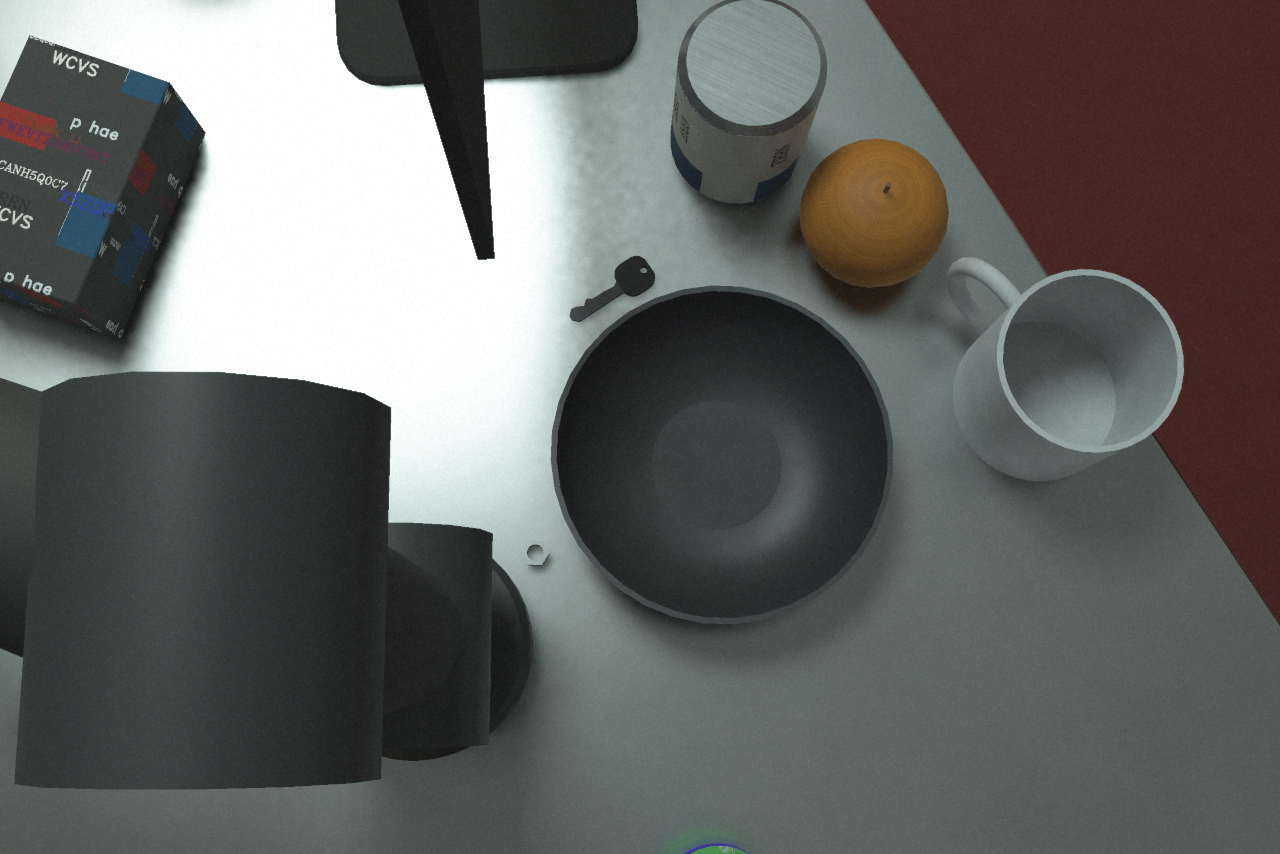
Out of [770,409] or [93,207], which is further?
[770,409]

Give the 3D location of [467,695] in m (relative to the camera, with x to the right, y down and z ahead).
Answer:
(-0.075, 0.117, 0.662)

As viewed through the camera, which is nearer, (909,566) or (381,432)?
(381,432)

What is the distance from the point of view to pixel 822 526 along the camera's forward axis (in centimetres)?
79.9

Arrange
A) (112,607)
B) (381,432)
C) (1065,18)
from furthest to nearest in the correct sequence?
(1065,18) > (381,432) > (112,607)

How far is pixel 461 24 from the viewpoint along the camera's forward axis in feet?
1.89

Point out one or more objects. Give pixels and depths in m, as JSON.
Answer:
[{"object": "key", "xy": [623, 284], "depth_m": 0.833}, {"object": "box", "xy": [87, 182], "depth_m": 0.766}]

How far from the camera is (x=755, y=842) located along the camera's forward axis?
78.4 centimetres

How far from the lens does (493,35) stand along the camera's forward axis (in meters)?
0.85

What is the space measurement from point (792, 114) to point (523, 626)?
288 millimetres

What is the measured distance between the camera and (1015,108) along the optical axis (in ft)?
5.52

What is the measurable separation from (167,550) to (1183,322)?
147.7 centimetres

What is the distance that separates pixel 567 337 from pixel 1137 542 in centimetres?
32.8

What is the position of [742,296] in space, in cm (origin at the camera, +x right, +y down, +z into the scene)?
(5.4, -6.8, 79.1)

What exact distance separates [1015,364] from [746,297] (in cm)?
15.8

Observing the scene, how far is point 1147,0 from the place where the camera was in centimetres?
170.8

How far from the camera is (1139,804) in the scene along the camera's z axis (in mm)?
791

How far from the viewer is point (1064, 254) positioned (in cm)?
165.3
